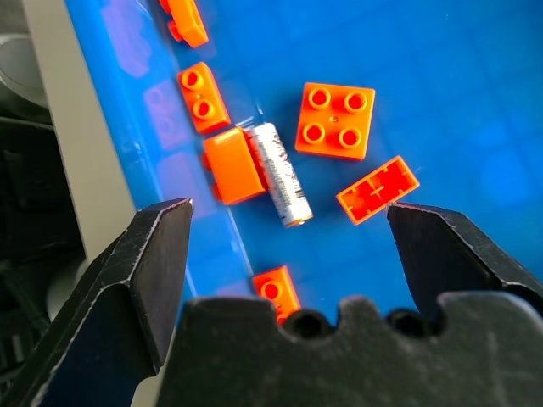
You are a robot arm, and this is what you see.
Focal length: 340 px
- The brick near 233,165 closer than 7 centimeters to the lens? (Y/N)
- N
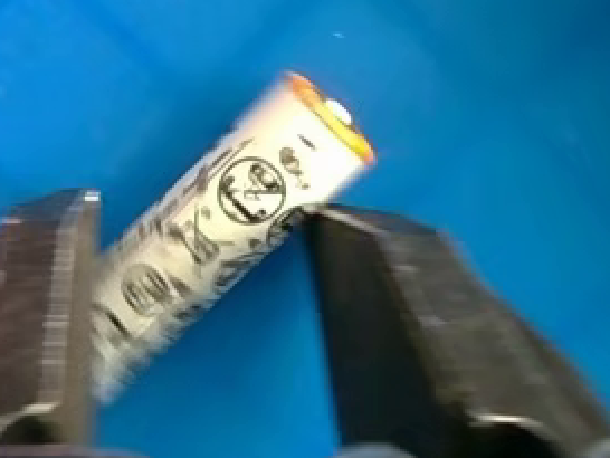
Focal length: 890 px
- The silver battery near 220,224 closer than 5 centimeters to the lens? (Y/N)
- N
